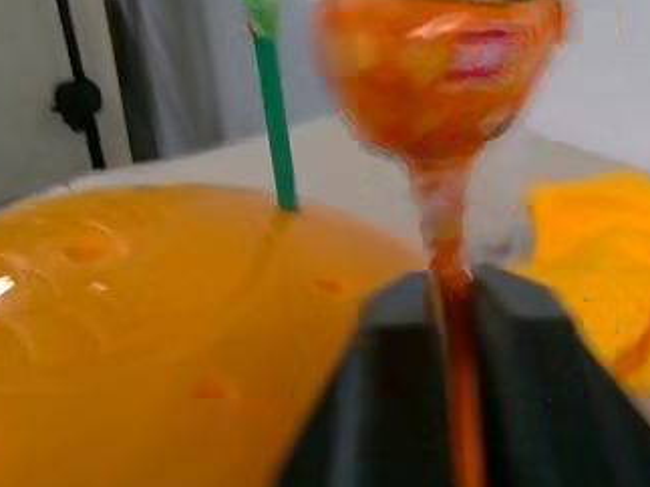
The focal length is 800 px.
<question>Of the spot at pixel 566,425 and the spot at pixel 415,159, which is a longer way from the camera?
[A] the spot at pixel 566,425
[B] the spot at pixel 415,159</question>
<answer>[B] the spot at pixel 415,159</answer>
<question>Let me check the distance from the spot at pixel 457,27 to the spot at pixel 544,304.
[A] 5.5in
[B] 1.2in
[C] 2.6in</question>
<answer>[B] 1.2in</answer>
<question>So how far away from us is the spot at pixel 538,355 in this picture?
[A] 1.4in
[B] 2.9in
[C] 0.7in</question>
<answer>[B] 2.9in</answer>
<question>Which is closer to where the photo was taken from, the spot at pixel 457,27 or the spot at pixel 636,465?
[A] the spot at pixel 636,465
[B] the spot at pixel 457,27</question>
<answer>[A] the spot at pixel 636,465</answer>
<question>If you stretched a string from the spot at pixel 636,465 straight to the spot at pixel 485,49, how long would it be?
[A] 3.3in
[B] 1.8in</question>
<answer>[B] 1.8in</answer>
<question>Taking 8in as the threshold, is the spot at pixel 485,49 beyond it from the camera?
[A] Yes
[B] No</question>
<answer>[B] No</answer>
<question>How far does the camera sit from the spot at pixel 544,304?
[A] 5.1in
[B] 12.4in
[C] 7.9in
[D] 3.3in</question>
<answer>[D] 3.3in</answer>
